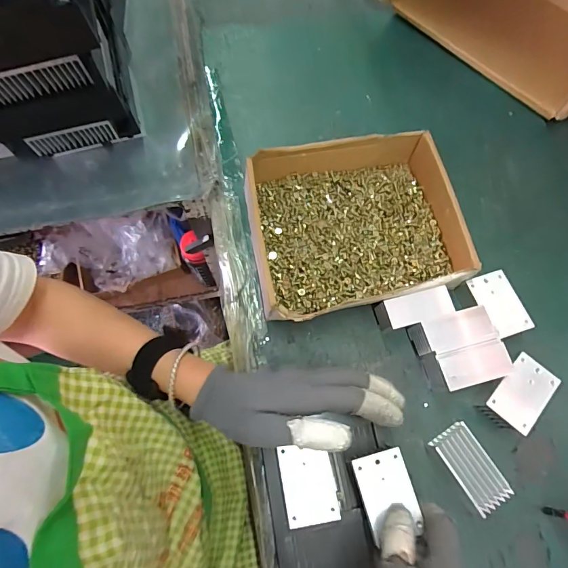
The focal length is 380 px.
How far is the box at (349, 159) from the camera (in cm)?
41.7
